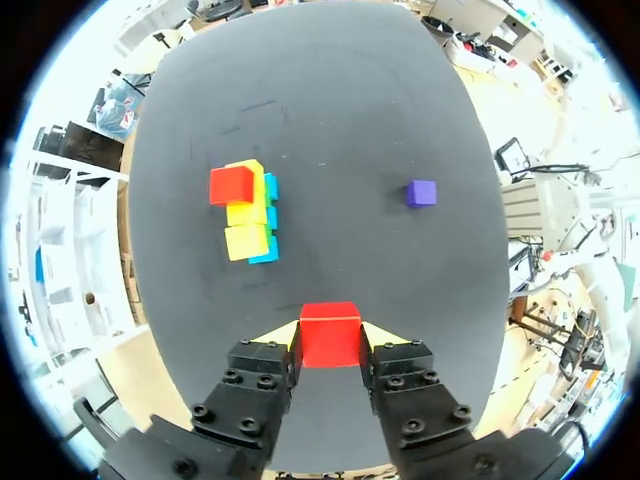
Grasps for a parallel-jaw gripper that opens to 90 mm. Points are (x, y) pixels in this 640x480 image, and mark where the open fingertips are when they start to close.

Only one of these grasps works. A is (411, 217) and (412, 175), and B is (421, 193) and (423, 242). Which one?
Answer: A

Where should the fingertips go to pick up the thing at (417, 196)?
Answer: [[415, 168], [422, 224]]

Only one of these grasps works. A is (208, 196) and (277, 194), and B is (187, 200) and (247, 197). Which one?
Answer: A

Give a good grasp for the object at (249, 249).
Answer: [[211, 219], [269, 155]]

